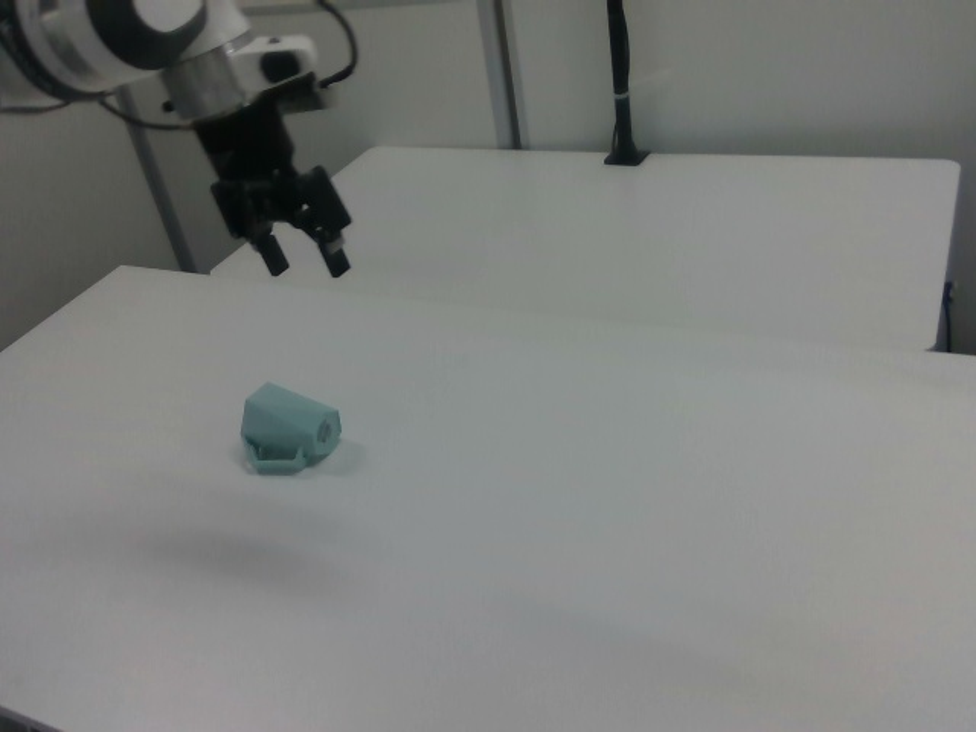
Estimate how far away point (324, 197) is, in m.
0.826
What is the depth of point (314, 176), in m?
0.820
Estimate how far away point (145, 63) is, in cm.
69.2
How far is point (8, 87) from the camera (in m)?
0.709
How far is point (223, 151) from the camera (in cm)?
81.2
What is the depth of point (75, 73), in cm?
69.9
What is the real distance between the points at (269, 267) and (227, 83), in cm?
20.1
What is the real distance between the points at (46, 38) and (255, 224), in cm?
25.6
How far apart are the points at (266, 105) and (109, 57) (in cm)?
16.7
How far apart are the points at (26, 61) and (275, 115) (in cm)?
20.3
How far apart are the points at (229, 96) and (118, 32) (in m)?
0.126
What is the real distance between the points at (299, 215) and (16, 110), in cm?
24.0
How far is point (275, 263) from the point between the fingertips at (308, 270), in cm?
4.4
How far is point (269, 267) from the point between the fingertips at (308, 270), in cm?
4.6
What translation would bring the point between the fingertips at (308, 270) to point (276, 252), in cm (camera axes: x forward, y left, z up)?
2.1, 3.6, 2.1
